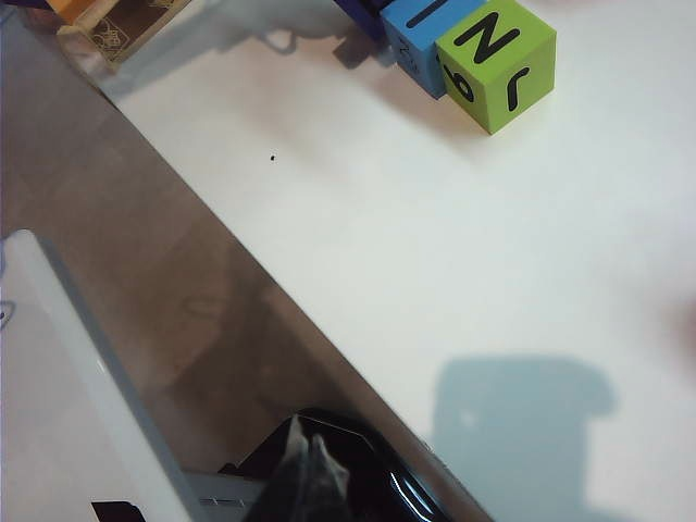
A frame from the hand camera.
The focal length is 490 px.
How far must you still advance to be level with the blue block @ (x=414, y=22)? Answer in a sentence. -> For the fingertips to be even with the blue block @ (x=414, y=22), the arm must advance 29.0 centimeters.
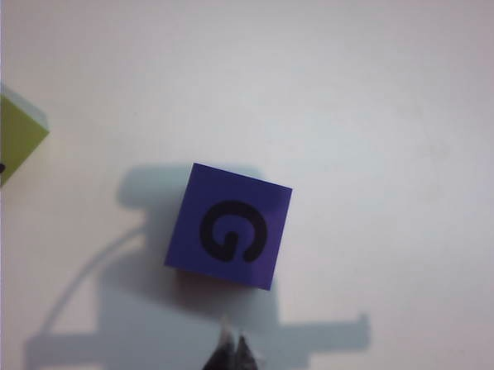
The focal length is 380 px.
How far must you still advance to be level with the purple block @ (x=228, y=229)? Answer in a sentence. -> For the fingertips to be even with the purple block @ (x=228, y=229), the arm must advance 8.2 centimeters.
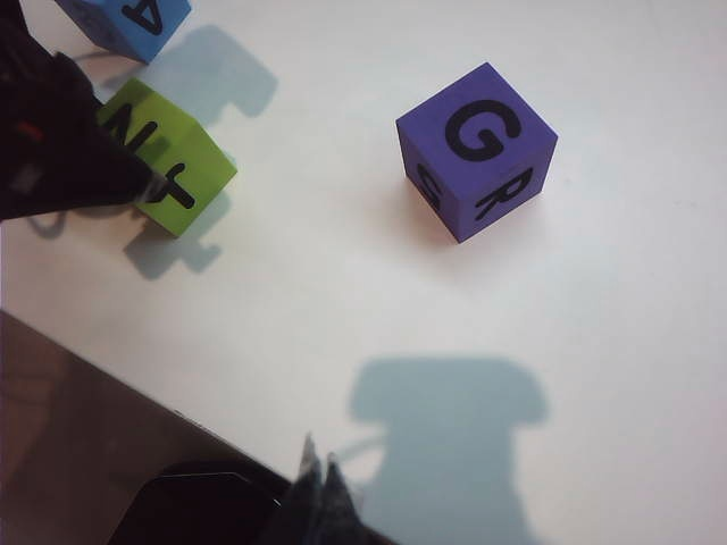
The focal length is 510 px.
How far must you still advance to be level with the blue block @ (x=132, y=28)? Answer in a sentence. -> For the fingertips to be even with the blue block @ (x=132, y=28), the arm must advance 27.6 centimeters.
